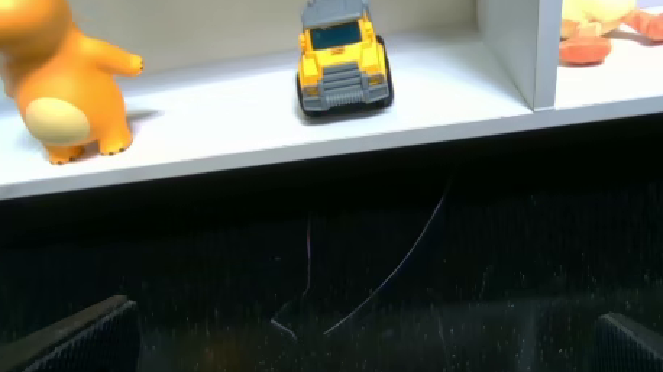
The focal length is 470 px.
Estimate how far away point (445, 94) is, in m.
0.32
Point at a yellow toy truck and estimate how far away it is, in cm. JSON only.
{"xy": [343, 51], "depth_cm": 30.8}
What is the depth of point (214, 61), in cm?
47.1
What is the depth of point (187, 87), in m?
0.43
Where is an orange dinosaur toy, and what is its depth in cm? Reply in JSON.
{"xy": [34, 51], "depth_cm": 29.4}
